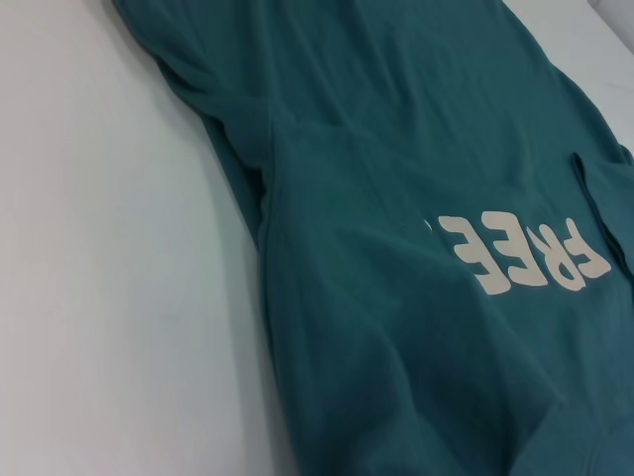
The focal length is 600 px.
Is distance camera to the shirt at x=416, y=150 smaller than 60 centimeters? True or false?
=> true
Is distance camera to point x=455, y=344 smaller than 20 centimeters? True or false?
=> false
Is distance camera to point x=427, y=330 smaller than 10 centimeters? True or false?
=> false
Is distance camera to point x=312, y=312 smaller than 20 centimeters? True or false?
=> false
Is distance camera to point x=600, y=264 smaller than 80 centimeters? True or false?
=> true
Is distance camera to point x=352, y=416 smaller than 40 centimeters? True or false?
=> true
